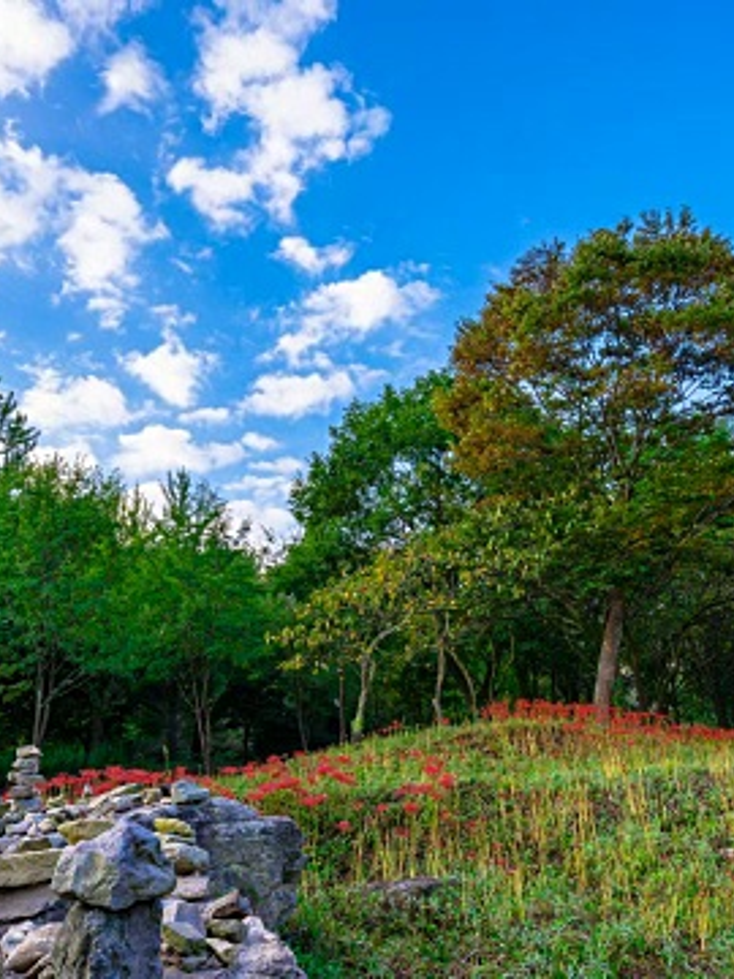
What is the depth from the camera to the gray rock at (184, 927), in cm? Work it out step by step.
Opposite edges: (182, 900), (182, 955)
Physical span parallel to the image plane ~ 26.7 cm
Apparent span = 955 - 900 = 55 px
Focal length ~ 790 px
Depth = focal length * physical span / apparent span = 790 * 26.7 / 55 = 383.5 cm
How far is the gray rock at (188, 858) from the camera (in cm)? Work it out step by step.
Opposite edges: (163, 855), (209, 855)
Physical span parallel to the image plane ~ 28.5 cm
Apparent span = 209 - 163 = 46 px
Depth = focal length * physical span / apparent span = 790 * 28.5 / 46 = 489.5 cm
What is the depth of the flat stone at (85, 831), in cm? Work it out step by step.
Opposite edges: (60, 835), (113, 820)
Physical span parallel to the image plane ~ 36.8 cm
Apparent span = sqrt((113 - 60)**2 + (835 - 820)**2) = 55 px
Depth = focal length * physical span / apparent span = 790 * 36.8 / 55 = 528.6 cm
